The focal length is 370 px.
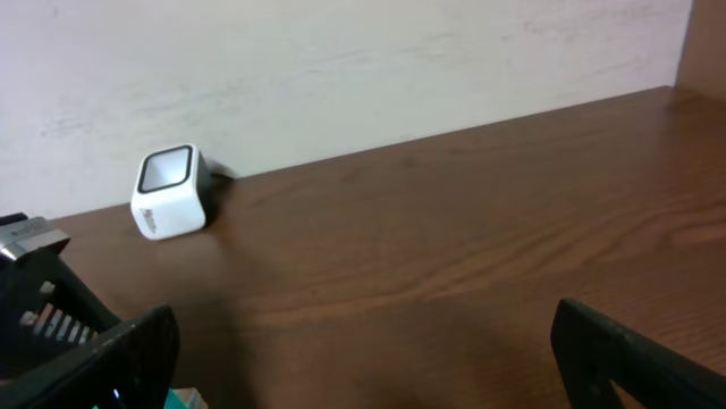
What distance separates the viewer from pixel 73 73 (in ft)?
1.695

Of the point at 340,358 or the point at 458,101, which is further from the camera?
the point at 458,101

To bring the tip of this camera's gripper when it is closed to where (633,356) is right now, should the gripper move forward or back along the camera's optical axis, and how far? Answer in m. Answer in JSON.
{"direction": "back", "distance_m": 0.026}

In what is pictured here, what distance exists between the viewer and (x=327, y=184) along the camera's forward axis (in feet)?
1.726

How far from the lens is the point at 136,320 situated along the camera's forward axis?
0.080 metres

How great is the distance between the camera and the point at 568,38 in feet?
1.776

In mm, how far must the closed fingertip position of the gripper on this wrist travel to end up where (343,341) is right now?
210

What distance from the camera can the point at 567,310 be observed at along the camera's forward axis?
0.294ft

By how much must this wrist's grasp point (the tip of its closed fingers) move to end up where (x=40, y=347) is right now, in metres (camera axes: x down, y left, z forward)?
(0.029, 0.141, 0.067)

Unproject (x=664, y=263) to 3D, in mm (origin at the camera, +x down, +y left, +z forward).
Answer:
(48, -244, 292)

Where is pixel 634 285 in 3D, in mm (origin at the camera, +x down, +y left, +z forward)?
(63, -211, 280)

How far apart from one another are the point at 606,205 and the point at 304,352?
32.3 centimetres

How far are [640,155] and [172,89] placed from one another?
2.052 ft

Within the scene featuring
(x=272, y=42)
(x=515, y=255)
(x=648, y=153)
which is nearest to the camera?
(x=515, y=255)

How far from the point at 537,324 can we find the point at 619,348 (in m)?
0.220

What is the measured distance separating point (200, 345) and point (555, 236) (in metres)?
0.335

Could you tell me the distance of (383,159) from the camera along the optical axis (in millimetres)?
558

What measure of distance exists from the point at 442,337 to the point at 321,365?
0.094m

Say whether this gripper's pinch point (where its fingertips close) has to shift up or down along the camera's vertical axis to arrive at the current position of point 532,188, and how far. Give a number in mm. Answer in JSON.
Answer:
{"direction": "up", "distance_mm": 52}

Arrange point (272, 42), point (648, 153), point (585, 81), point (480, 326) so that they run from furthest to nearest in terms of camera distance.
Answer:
point (585, 81) > point (272, 42) > point (648, 153) > point (480, 326)

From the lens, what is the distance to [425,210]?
0.423 metres

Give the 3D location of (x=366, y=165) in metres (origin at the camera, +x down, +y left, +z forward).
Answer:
(-0.056, -0.011, 0.554)

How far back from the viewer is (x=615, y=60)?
1.849 ft

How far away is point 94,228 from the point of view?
56.1 cm

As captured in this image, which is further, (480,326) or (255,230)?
(255,230)

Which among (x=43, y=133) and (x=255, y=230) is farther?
(x=43, y=133)

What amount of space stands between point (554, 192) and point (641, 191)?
0.081m
